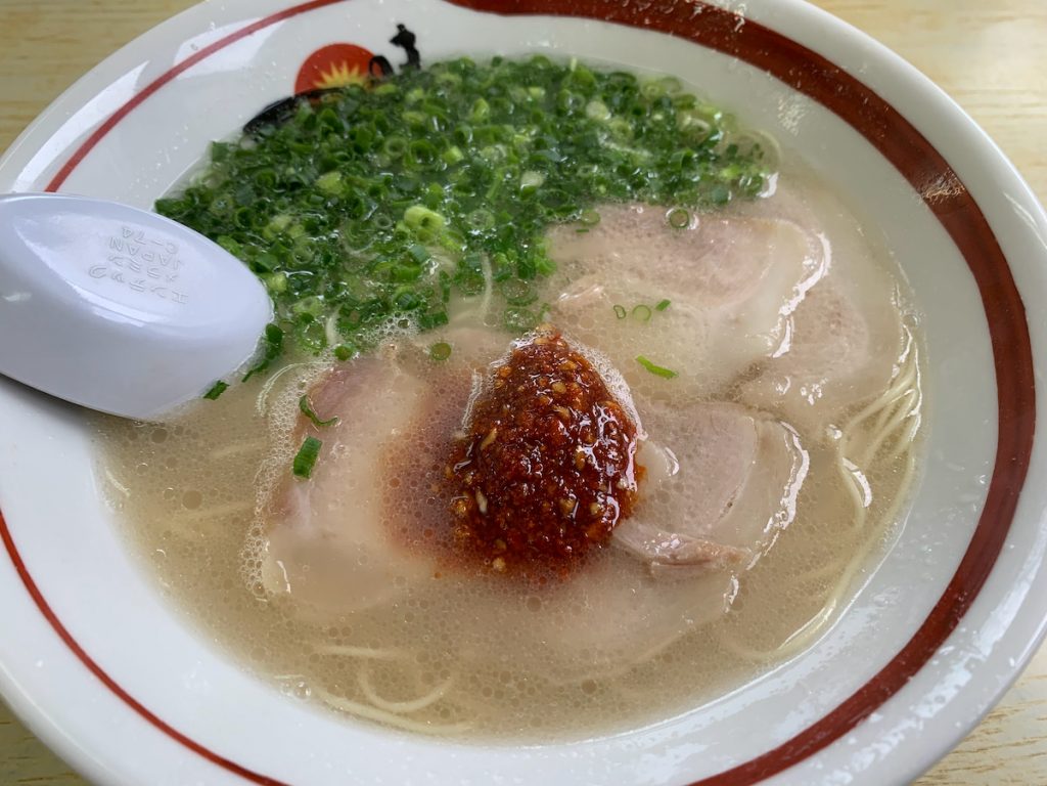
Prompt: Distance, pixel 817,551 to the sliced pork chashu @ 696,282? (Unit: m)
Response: About 0.064 meters, straight-line.

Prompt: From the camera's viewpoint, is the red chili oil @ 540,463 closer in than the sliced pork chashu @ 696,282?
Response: yes

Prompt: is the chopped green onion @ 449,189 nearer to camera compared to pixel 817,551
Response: no

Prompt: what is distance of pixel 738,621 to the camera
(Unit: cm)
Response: Maybe 20.3 centimeters.

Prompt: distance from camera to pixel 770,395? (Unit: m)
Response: The camera is 0.224 meters from pixel 770,395.

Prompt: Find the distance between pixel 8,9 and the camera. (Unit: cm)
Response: 28.8 centimeters or so.

